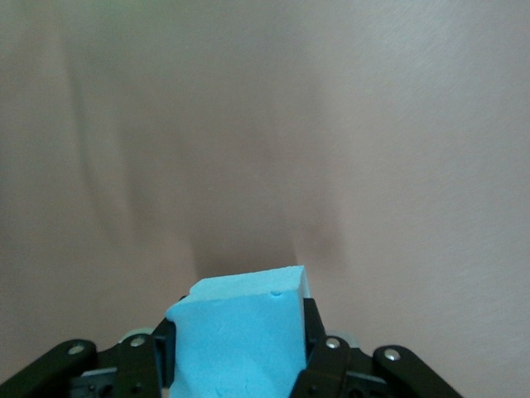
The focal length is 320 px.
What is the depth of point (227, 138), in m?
0.229
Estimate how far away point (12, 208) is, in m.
0.290
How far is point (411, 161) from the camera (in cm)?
19.5
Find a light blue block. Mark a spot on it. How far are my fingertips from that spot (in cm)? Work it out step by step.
Where the fingertips would meet: at (247, 324), depth ~ 16.4 cm
Light blue block: at (240, 322), depth ~ 11.6 cm
Ahead = object depth - fingertip depth = 11.6 - 16.4 = -4.8 cm
Right of the fingertips ~ 0.1 cm
Down from the fingertips ~ -1.9 cm
Straight-line distance = sqrt(ahead**2 + right**2 + down**2) = sqrt((-4.8)**2 + 0.1**2 + (-1.9)**2) = 5.2 cm
